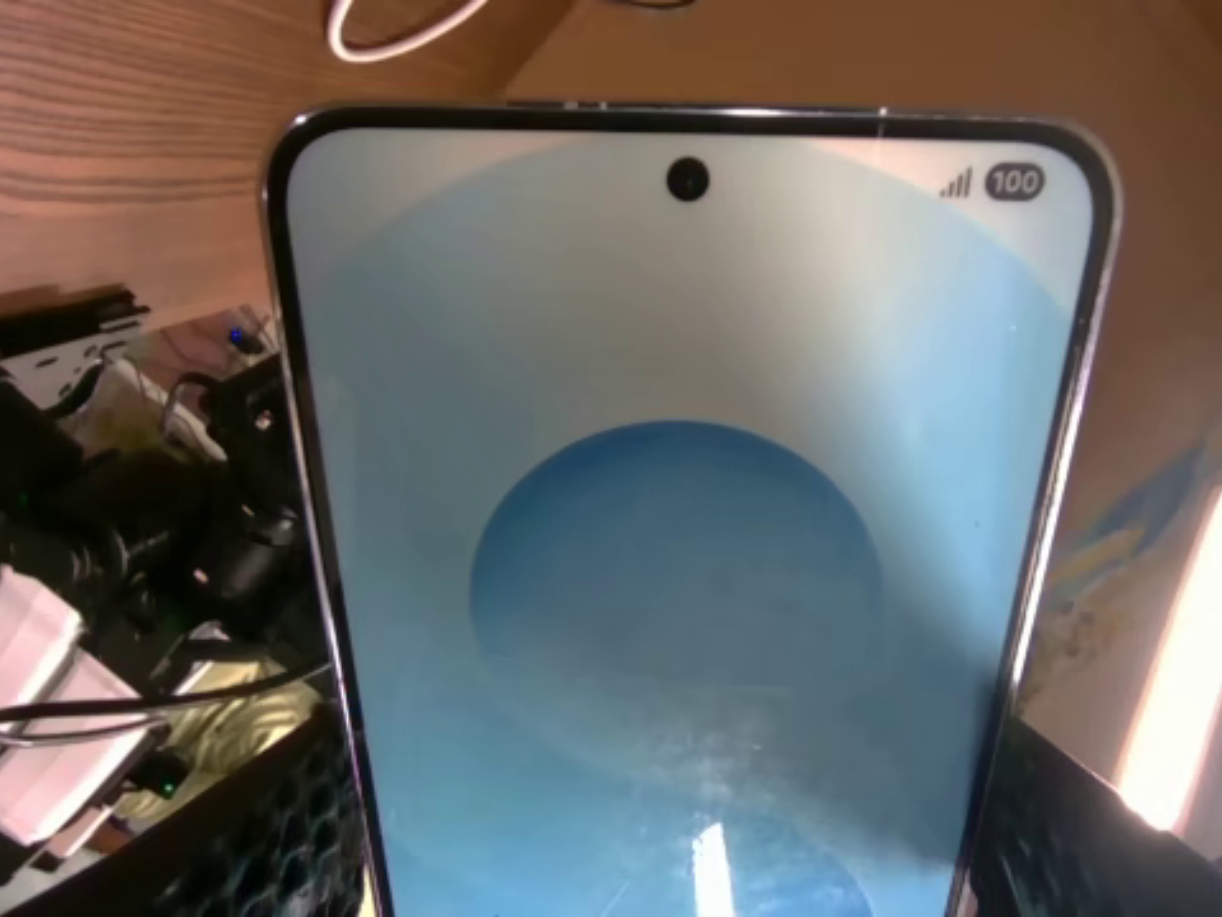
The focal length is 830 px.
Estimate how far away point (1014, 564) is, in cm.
8.0
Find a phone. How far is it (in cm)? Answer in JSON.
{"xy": [688, 340], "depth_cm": 7.3}
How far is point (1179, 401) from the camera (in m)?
0.87
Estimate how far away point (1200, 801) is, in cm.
207.9
